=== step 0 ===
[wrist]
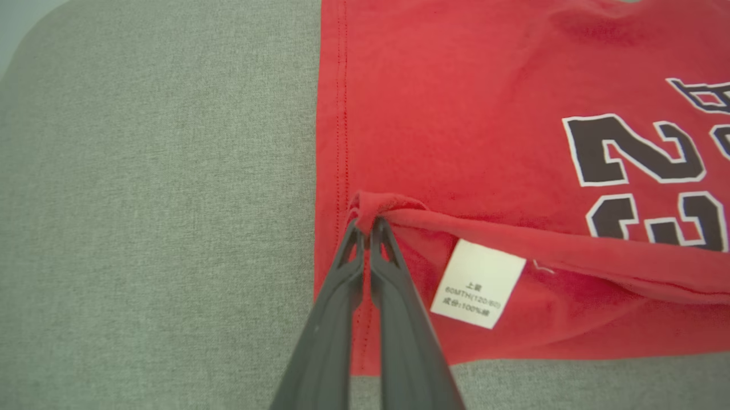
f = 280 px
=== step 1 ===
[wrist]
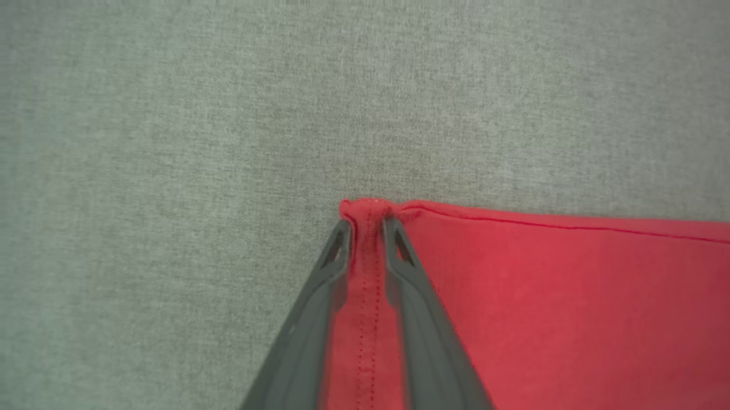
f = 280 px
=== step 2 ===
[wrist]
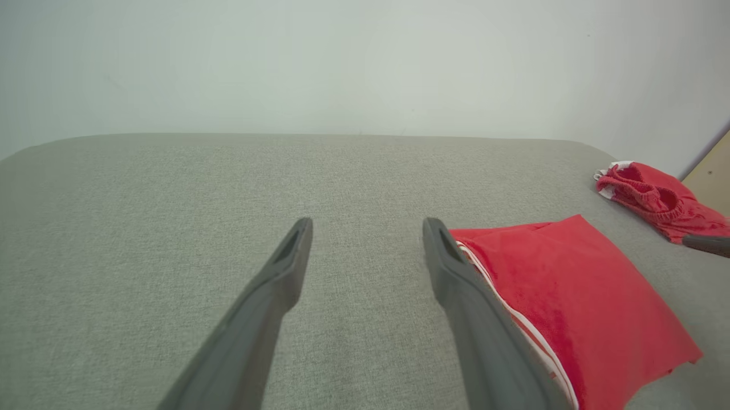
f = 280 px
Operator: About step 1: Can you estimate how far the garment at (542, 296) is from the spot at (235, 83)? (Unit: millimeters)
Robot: Somewhere around 136 millimeters.
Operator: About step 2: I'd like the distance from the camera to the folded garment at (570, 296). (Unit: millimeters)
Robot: Around 239 millimeters.
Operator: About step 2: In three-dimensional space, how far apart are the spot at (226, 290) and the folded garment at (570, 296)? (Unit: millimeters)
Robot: Looks like 286 millimeters.
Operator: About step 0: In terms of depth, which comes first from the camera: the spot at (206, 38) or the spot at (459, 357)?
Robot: The spot at (459, 357), by the look of it.
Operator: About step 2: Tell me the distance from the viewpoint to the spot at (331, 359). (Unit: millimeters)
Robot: That's 187 millimeters.
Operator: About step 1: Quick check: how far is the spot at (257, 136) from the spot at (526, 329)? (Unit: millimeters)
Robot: About 118 millimeters.
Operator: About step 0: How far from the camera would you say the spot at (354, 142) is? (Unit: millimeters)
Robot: Maybe 155 millimeters.
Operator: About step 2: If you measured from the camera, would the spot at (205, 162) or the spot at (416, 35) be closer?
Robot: The closer one is the spot at (205, 162).
